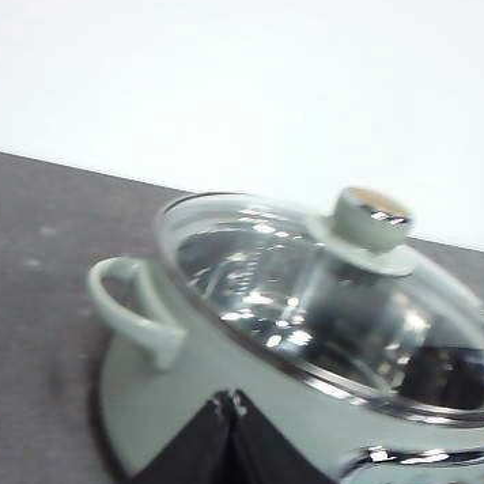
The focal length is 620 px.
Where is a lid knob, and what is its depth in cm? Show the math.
Position in the image: (371, 220)
Edges: (336, 206), (406, 234)
Apparent span = √((406 - 336)² + (234 - 206)²) = 75 px
Real span ≈ 4.2 cm
Depth = focal length · real span / apparent span = 620 · 4.2 / 75 = 34.7 cm
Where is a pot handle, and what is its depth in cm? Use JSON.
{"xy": [157, 333], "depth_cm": 30.3}
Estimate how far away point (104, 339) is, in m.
0.49
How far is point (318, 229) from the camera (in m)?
0.36
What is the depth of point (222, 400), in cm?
12.4
